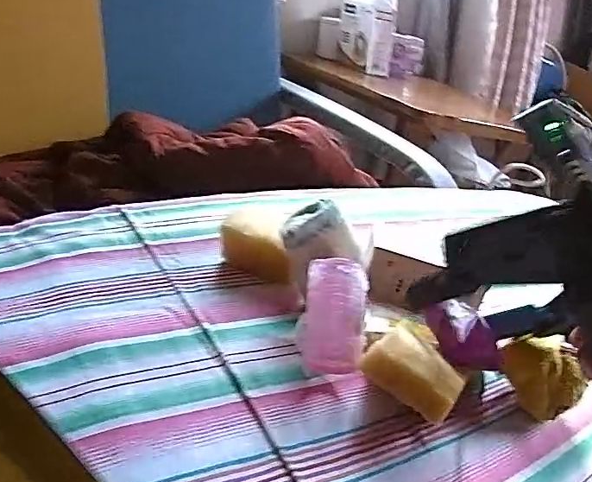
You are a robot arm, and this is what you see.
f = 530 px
[request] Where along the depth axis is the point at (514, 425), counting from the camera? In cm, please. Number only.
[reply] 32.7
[request] Of the point at (370, 84) and the point at (410, 453), which sits deeper in the scene?
[reply] point at (370, 84)
[request] The point at (39, 389) is how far from the camera? In cm, please. Number only.
[reply] 26.2
[request] Roughly how far is the point at (77, 215) from the point at (370, 84) in the actual scene? In cm, please. Number only.
[reply] 92.6
[request] Depth ordering question: the point at (287, 380) in front of the point at (77, 215) relative to the camera?
[reply] Yes.
[request] how far away is the point at (410, 453) from the point at (287, 380)
In cm, please. Number only.
[reply] 8.6
[request] I'm checking: the point at (346, 285) further than 21 cm from the camera?
[reply] Yes.
